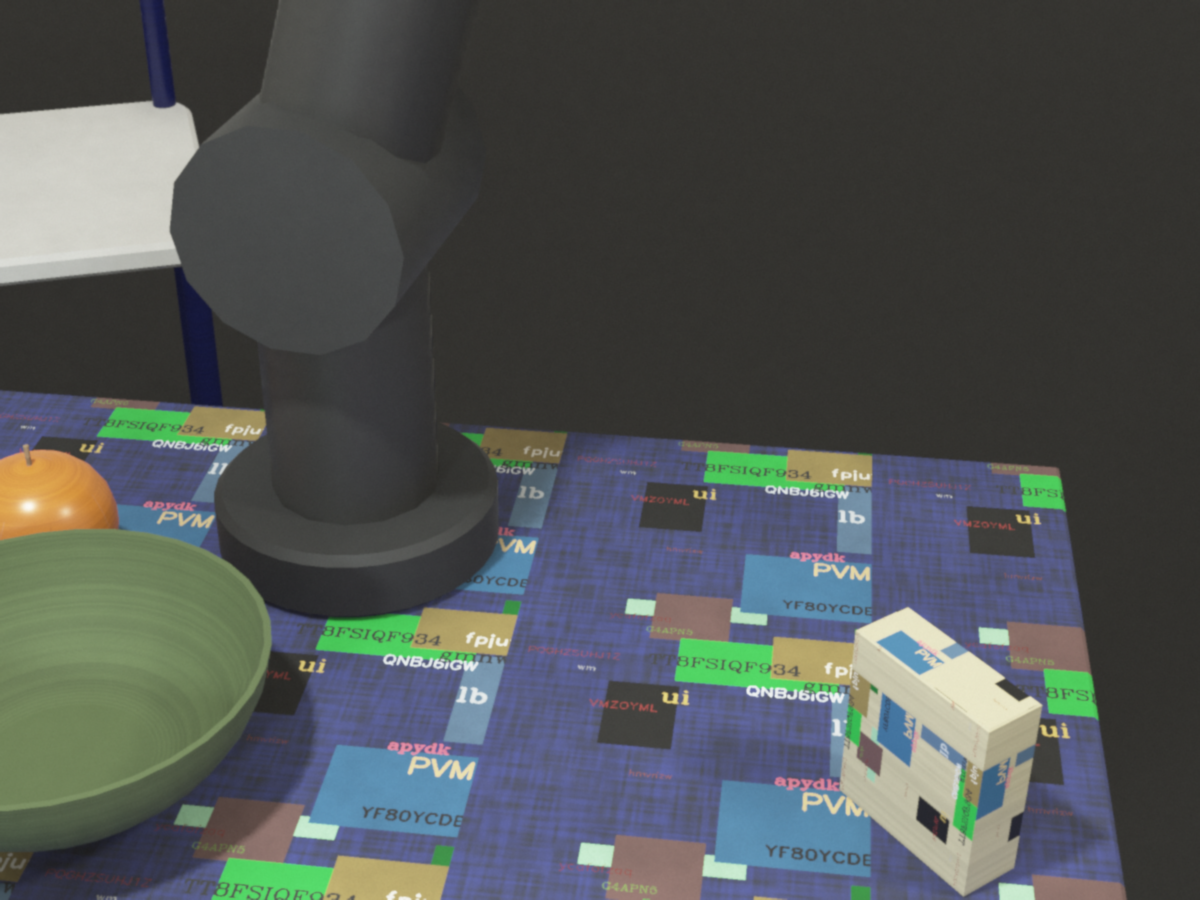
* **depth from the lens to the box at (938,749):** 27 in
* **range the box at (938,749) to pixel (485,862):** 7 in
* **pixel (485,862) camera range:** 28 in
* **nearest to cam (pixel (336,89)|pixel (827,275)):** pixel (336,89)
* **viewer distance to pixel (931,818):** 28 in
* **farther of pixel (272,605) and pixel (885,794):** pixel (272,605)
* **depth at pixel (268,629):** 29 in
